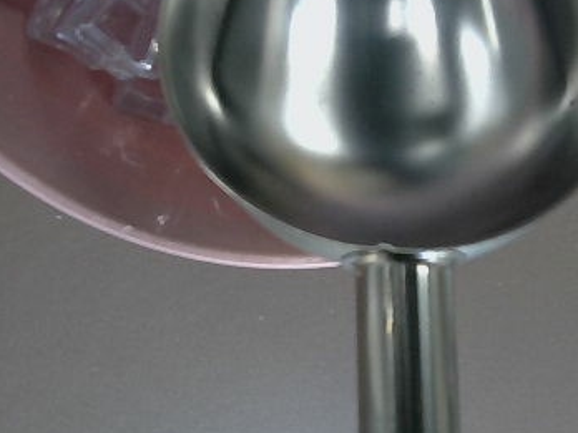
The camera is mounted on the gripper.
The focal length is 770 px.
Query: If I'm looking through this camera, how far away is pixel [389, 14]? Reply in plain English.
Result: 12.3 centimeters or so.
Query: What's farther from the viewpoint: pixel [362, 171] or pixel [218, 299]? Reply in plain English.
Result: Pixel [218, 299] is deeper.
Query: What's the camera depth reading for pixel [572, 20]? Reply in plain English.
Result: Looks like 12.8 centimeters.
